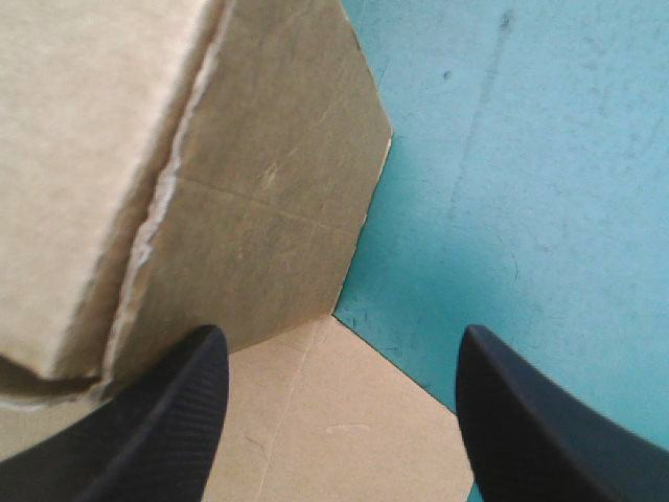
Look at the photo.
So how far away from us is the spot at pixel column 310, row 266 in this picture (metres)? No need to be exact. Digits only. 0.19
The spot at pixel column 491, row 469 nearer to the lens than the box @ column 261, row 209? yep
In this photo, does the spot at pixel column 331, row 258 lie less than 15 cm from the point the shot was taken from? nope
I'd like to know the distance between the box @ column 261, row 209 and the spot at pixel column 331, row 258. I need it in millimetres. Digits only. 98
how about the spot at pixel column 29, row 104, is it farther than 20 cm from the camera nope
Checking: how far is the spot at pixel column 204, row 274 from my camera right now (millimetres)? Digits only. 113
